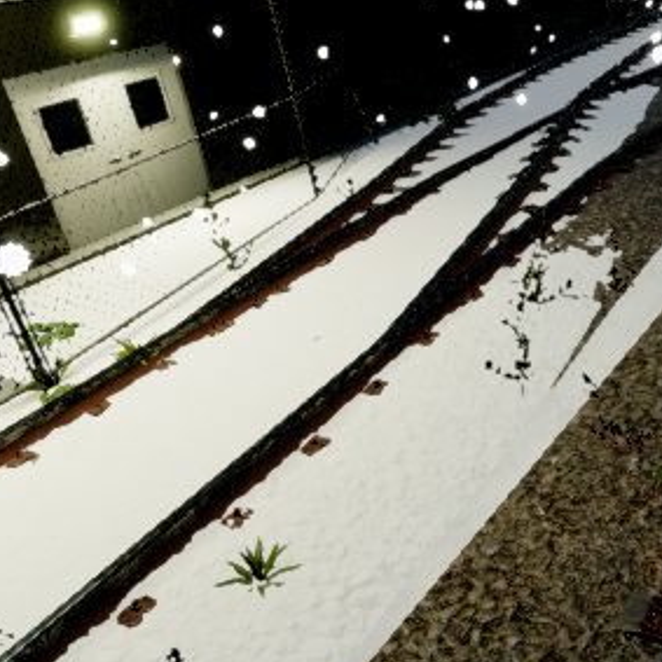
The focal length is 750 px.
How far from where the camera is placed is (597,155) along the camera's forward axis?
368 inches

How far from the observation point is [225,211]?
40.2 ft

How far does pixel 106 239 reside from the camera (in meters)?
11.9

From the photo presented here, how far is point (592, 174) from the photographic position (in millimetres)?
8182

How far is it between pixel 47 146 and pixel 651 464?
33.1 feet

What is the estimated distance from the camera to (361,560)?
140 inches

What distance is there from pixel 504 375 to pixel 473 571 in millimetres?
1523

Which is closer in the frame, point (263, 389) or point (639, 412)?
point (639, 412)

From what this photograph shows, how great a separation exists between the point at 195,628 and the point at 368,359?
2283 mm

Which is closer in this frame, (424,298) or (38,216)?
(424,298)

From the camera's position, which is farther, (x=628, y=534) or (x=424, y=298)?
(x=424, y=298)

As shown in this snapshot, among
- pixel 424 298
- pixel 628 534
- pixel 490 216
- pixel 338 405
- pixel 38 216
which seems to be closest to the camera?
pixel 628 534

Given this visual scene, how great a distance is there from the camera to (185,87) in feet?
42.6

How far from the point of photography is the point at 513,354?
5134 millimetres

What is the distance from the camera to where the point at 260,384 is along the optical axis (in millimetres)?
5493

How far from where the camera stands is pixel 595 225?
23.5ft

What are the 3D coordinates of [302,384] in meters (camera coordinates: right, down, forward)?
(-0.19, 0.40, 5.32)

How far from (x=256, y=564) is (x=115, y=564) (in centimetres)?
67

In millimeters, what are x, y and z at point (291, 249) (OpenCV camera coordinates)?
(-403, -842, 8071)

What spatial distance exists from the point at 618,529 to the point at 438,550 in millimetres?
867

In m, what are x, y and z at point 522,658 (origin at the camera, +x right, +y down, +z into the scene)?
(0.75, 1.28, 2.80)

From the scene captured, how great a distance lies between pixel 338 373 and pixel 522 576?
2427mm

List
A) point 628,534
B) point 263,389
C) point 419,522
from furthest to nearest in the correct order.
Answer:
point 263,389
point 419,522
point 628,534
